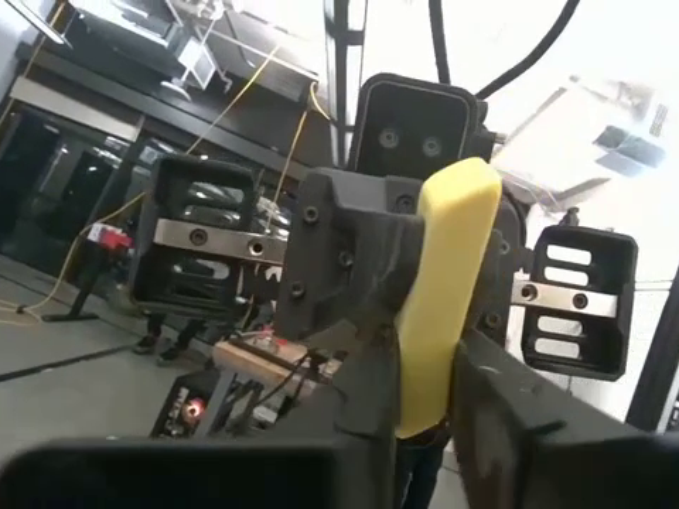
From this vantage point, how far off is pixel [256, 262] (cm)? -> 17.1 cm, roughly.
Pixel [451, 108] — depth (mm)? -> Roughly 184 mm.
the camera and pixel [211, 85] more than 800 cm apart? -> nope
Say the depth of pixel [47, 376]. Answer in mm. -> I'd estimate 3040 mm.
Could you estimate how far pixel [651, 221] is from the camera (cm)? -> About 336.2 cm from the camera.
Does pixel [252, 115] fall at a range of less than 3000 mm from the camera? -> nope
